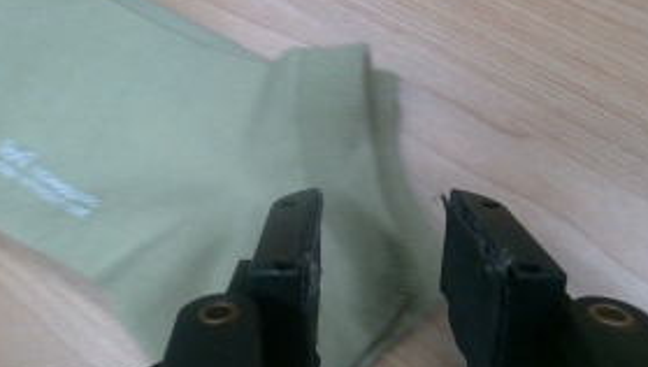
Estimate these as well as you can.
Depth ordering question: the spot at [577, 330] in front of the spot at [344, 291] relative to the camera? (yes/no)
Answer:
Yes
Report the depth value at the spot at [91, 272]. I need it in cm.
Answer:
14
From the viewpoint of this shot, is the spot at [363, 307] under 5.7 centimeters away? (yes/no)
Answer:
No
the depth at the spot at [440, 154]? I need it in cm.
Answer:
14
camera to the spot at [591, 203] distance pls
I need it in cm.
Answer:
13
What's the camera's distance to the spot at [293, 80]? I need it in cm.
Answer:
15
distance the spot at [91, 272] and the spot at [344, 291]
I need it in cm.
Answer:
7
